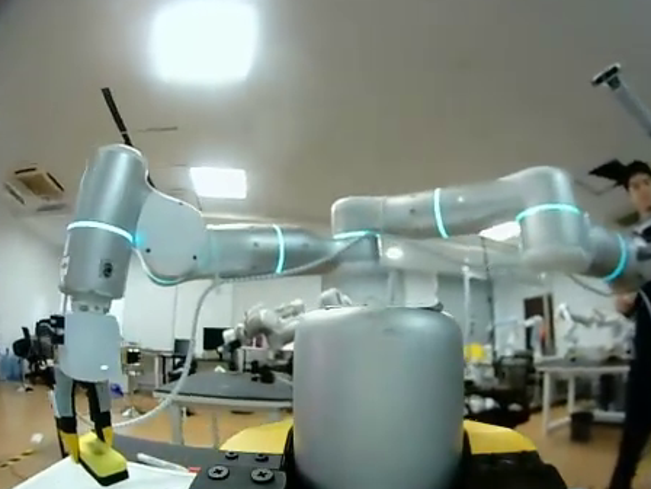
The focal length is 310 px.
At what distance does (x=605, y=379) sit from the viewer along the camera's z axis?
209.9 cm

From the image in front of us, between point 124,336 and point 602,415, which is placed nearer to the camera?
point 602,415

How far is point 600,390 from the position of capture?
6.844 feet

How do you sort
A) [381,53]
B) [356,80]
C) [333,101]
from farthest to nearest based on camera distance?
[333,101] > [356,80] > [381,53]

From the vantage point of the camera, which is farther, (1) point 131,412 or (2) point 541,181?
(1) point 131,412

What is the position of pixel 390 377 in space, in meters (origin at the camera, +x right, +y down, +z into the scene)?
(0.015, 0.031, 0.066)

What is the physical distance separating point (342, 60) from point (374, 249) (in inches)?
64.22

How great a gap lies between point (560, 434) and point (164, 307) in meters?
5.46

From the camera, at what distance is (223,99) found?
6.754ft

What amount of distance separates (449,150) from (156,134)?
2.61 metres

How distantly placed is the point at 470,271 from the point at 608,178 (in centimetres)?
275.9

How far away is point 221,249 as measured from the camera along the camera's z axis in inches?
18.75

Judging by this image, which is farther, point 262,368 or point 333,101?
point 333,101

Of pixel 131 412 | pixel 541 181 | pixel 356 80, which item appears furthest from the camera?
pixel 131 412

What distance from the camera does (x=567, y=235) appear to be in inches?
15.35

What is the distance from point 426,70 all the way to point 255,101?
1.22 metres

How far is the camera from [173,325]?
423.4cm

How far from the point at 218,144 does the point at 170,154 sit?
54.1 centimetres

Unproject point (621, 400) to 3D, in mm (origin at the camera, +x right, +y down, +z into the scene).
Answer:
(2947, 1493, 1705)

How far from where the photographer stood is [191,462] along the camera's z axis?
0.44m

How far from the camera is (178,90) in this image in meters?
1.90

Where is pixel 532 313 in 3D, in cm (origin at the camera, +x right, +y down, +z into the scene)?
(352.2, 110.5, 431.4)

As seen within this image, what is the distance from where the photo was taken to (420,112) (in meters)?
2.13
